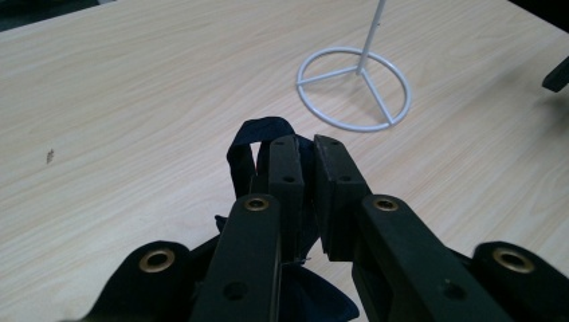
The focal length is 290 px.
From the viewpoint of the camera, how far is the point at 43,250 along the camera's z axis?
0.761ft

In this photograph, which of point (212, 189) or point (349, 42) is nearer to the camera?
point (212, 189)

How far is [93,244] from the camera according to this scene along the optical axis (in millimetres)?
237

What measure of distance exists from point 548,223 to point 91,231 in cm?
42.0

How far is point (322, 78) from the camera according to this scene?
1.107 ft

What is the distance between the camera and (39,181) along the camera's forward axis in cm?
26.1

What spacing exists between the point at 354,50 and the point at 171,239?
12.45 inches

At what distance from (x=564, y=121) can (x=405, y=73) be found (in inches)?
7.81

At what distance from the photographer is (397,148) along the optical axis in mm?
311

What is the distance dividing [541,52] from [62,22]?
2.183ft

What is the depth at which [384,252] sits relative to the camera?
0.06 metres

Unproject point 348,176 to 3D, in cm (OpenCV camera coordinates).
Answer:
(1.8, 0.4, 8.5)

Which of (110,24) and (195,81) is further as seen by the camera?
(110,24)

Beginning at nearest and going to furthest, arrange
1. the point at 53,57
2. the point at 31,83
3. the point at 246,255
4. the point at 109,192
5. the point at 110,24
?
the point at 246,255, the point at 109,192, the point at 31,83, the point at 53,57, the point at 110,24

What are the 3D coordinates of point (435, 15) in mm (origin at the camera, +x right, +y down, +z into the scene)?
(235, -228, 451)

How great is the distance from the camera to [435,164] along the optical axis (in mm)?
305

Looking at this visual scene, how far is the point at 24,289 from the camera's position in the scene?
8.55 inches

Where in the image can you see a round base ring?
(353, 87)
